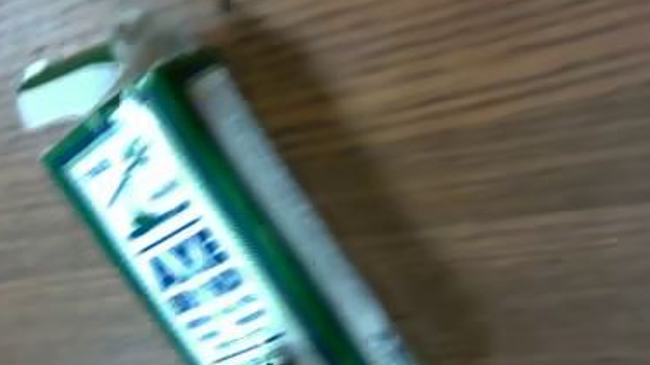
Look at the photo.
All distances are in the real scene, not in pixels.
The point at (294, 329) and the point at (351, 175) sit about 3 cm from each other.
From where the picture was taken, the point at (294, 329) is about 10 cm away.
The distance from the camera to the point at (0, 353) minus the distance to the point at (420, 71) comes out to 4 cm.
The distance from the camera to the point at (635, 142) comes out to 10 cm.
The point at (353, 123) sits 11 cm from the camera.
